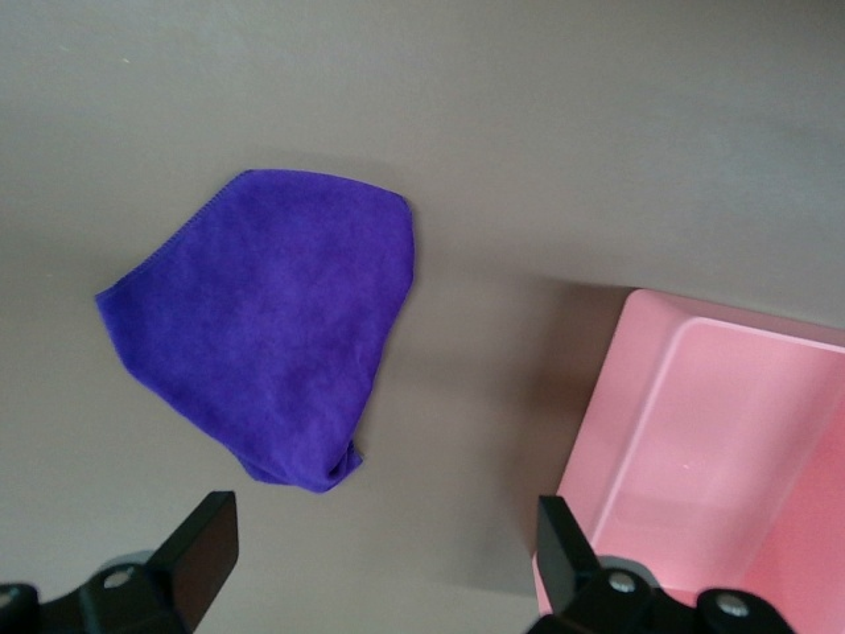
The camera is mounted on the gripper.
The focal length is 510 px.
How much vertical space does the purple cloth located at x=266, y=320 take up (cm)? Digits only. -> 2.0
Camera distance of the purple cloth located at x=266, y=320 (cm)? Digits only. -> 41.5
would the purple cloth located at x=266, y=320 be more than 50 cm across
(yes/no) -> no
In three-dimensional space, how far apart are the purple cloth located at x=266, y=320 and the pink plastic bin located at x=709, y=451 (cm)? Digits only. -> 41.3
